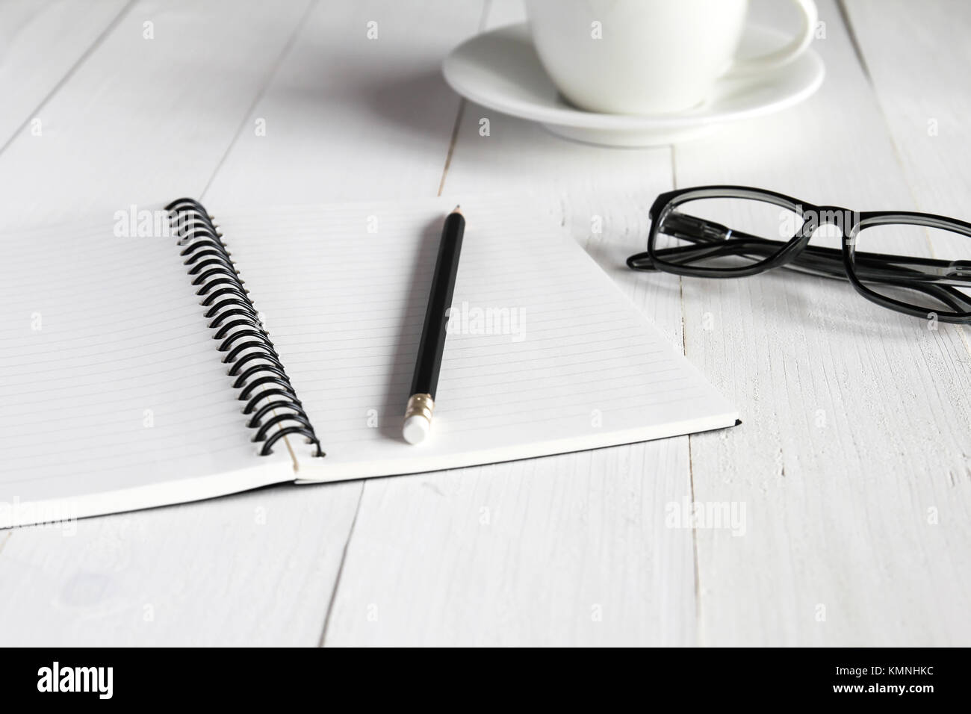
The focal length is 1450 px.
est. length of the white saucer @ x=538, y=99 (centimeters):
14
